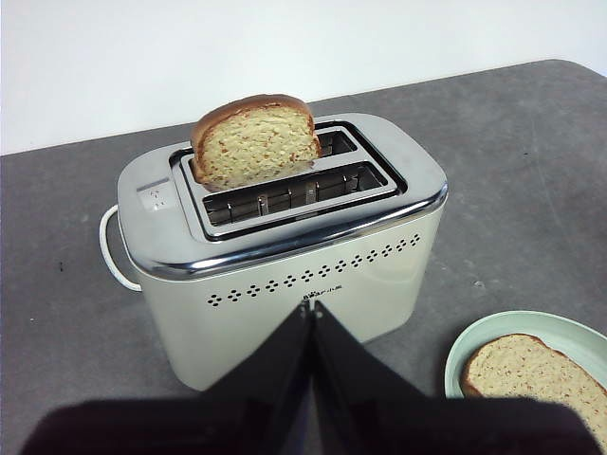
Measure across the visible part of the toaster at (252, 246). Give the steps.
Actual size ≈ 23.5 cm
Opposite edges: (140, 281), (447, 188)
Apparent size = √((447 − 140)² + (281 − 188)²) = 321 px
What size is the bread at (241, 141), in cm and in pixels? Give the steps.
Actual size ≈ 9.8 cm
Opposite edges: (195, 153), (313, 125)
Apparent size = √((313 − 195)² + (153 − 125)²) = 121 px
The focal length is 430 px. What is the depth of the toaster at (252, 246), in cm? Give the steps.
Distance from the camera = focal length × actual size ÷ apparent size = 430 × 23.5 ÷ 321 = 31.5 cm
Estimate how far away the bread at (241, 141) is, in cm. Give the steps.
Distance from the camera = focal length × actual size ÷ apparent size = 430 × 9.8 ÷ 121 = 34.8 cm
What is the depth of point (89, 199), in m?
0.601
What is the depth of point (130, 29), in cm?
62.6
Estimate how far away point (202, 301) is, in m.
0.294
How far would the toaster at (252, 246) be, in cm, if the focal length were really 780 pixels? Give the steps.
Distance from the camera = focal length × actual size ÷ apparent size = 780 × 23.5 ÷ 321 = 57.1 cm
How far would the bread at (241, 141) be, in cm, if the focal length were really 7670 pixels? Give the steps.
Distance from the camera = focal length × actual size ÷ apparent size = 7670 × 9.8 ÷ 121 = 621.2 cm
